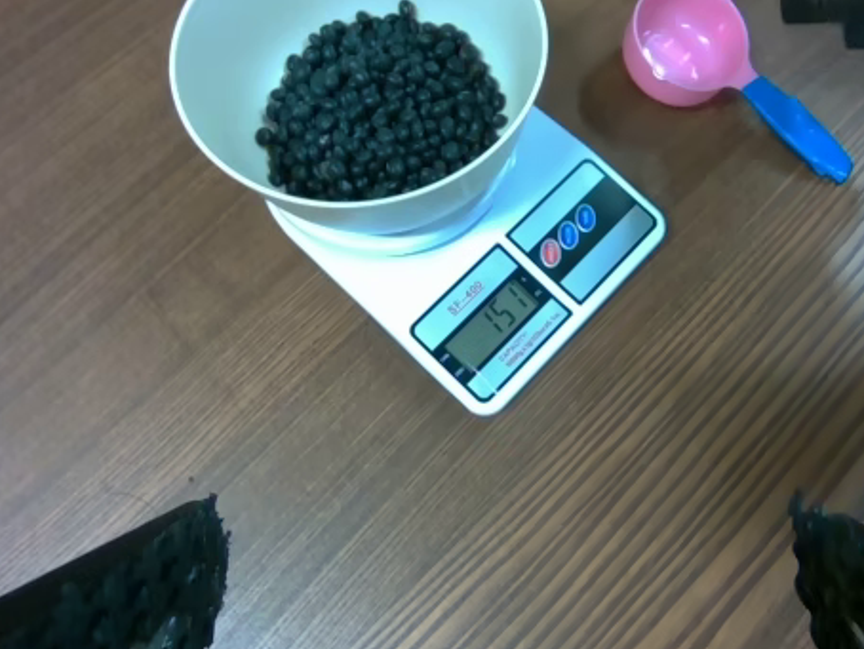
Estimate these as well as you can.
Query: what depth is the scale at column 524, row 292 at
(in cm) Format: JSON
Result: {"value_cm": 33}
